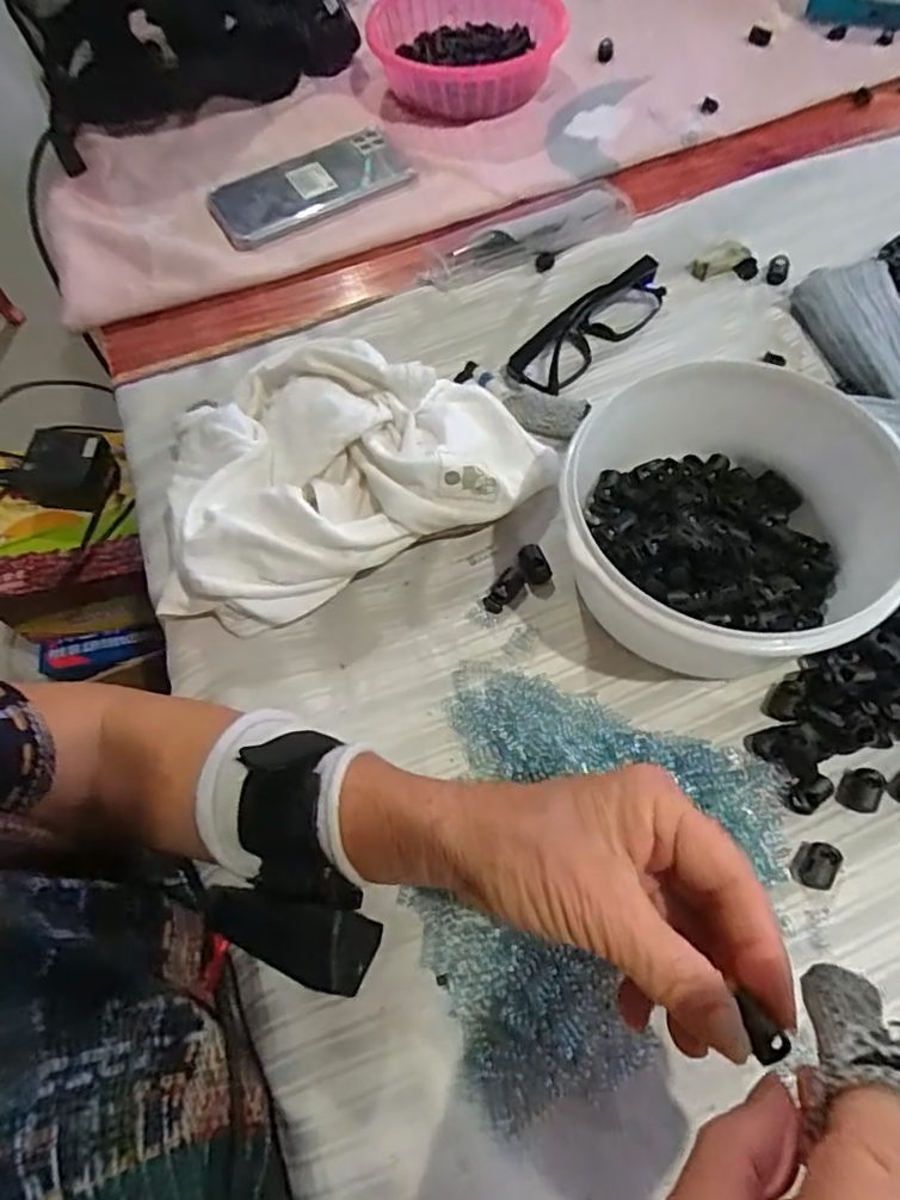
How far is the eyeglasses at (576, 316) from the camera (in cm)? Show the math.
Endpoints: (512, 380), (659, 264)
True span ~ 12.7 cm
Span in pixels = sqrt((659 - 512)**2 + (380 - 264)**2) = 187 px
Focal length ~ 670 px
Distance from the camera = focal length * true span / span in pixels = 670 * 12.7 / 187 = 45.5 cm
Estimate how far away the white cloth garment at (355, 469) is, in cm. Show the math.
Endpoints: (156, 612), (523, 428)
True span ~ 24.4 cm
Span in pixels = sqrt((523 - 156)**2 + (612 - 428)**2) = 411 px
Distance from the camera = focal length * true span / span in pixels = 670 * 24.4 / 411 = 39.8 cm
